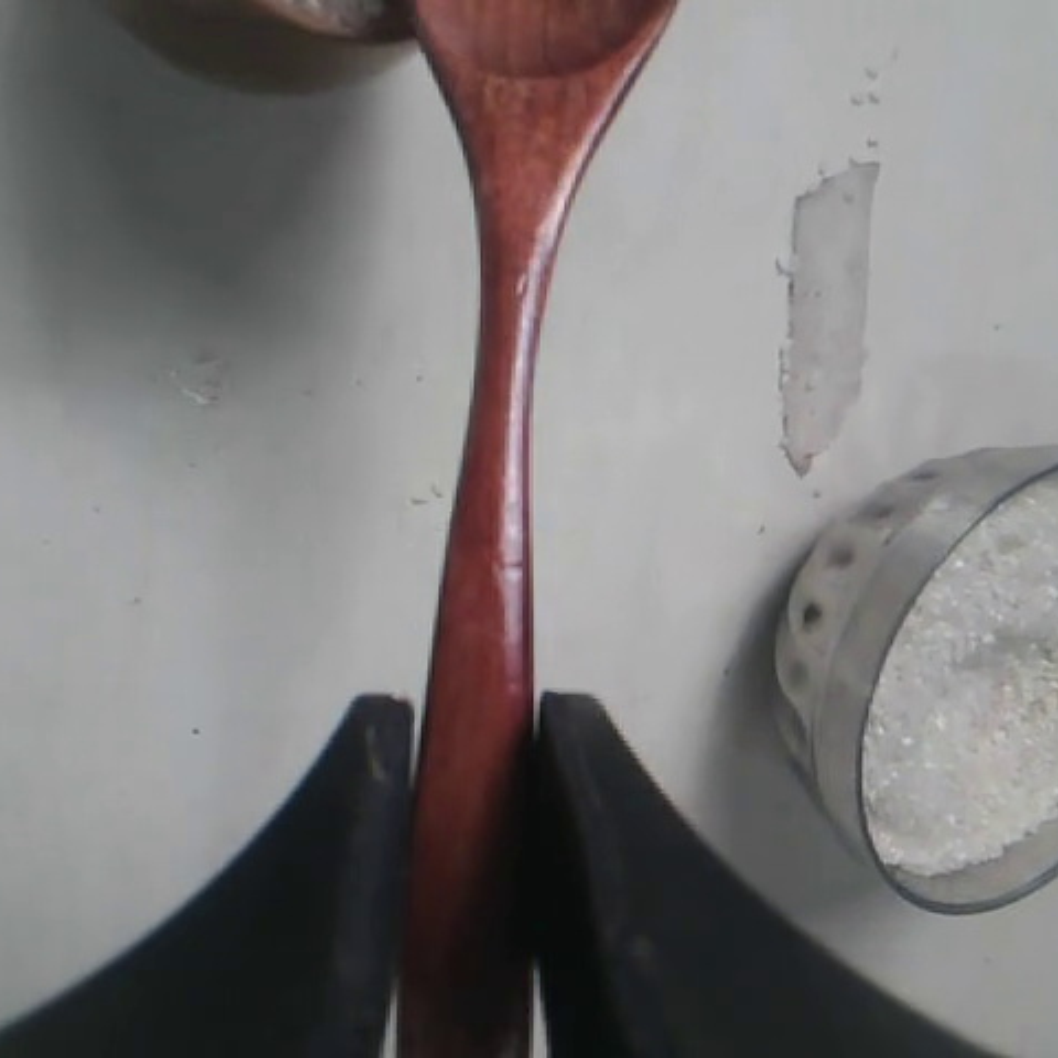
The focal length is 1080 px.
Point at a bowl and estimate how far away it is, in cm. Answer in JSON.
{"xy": [871, 563], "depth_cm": 28.7}
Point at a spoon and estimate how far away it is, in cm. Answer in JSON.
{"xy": [534, 76], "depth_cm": 13.5}
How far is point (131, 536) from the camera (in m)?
0.25
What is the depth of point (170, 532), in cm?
25.0
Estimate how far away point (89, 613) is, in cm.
24.7
